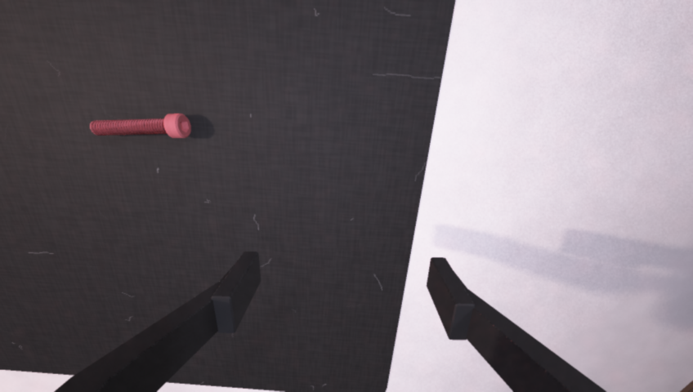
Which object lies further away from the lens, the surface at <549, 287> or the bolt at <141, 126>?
The surface at <549, 287>
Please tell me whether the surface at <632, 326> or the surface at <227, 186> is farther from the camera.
The surface at <632, 326>
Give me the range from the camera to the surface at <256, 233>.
Around 209 millimeters
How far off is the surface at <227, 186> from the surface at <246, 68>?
Around 83 millimeters
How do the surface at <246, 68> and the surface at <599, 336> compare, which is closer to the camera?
The surface at <246, 68>
